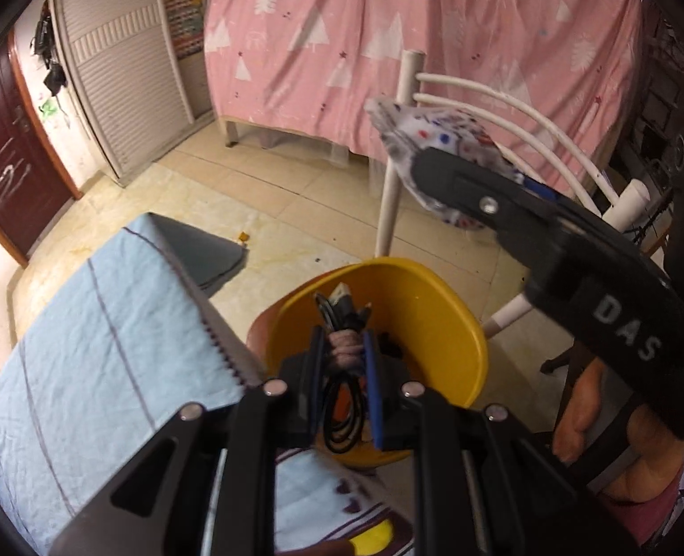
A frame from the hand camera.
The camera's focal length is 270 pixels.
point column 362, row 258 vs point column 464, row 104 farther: Point column 362, row 258.
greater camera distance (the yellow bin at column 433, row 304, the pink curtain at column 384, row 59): The pink curtain.
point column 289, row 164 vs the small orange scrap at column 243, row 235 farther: Point column 289, row 164.
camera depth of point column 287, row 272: 42.6 inches.
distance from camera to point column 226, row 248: 15.5 inches.
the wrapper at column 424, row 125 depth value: 3.6 inches.
